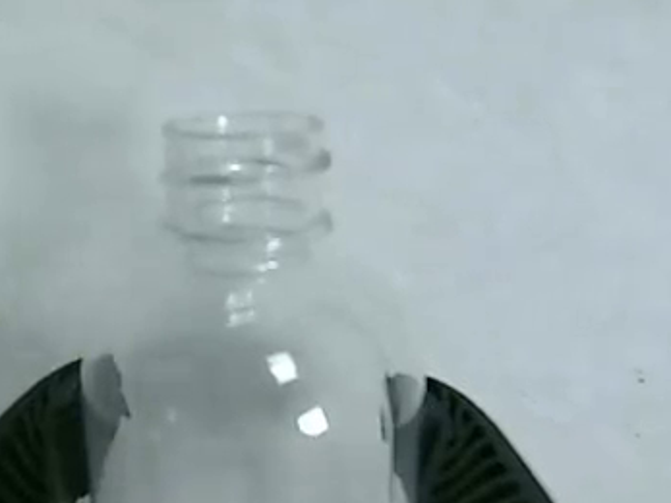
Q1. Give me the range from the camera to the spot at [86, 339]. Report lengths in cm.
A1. roughly 15.0 centimetres

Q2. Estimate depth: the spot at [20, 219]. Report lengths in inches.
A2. roughly 5.8 inches

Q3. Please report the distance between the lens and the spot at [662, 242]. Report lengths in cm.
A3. roughly 17.8 centimetres

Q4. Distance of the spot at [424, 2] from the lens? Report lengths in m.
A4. roughly 0.160 metres

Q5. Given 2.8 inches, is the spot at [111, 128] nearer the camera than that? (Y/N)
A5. N

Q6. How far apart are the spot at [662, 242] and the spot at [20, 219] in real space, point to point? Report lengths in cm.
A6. roughly 12.2 centimetres

